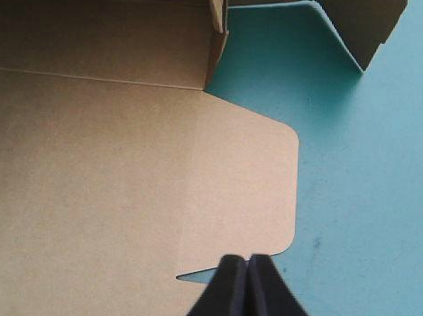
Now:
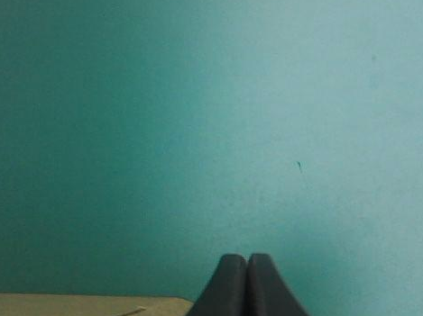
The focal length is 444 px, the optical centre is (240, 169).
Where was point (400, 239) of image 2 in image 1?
[365, 153]
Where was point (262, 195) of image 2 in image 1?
[281, 108]
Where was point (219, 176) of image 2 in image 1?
[255, 90]
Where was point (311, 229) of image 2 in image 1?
[310, 135]
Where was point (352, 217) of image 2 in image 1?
[338, 134]
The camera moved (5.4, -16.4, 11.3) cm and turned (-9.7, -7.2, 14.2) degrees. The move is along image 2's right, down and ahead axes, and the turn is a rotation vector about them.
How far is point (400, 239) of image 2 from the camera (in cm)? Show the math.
Match in image 1: (365, 153)
Lens distortion: small
Without the rotation = (365, 153) rotated by (9.7, 7.2, -14.2) degrees = (414, 35)
Parallax in y = 35 − 239 = -204 px
Pixels from centre = 35 − 169 = -134 px
Depth = (focal length × move down − pixels from centre × move ahead) / parallax = (444 × (-16.4) − (-134) × 11.3) / (-204) = (-7281.6 − (-1514.2)) / (-204) = -5767.4 / (-204) = 28.3 cm
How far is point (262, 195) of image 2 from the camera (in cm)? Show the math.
Match in image 1: (281, 108)
Lens distortion: small
Without the rotation = (281, 108) rotated by (9.7, 7.2, -14.2) degrees = (314, 12)
Parallax in y = 12 − 195 = -183 px
Pixels from centre = 12 − 169 = -157 px
Depth = (focal length × move down − pixels from centre × move ahead) / parallax = (444 × (-16.4) − (-157) × 11.3) / (-183) = (-7281.6 − (-1774.1)) / (-183) = -5507.5 / (-183) = 30.1 cm
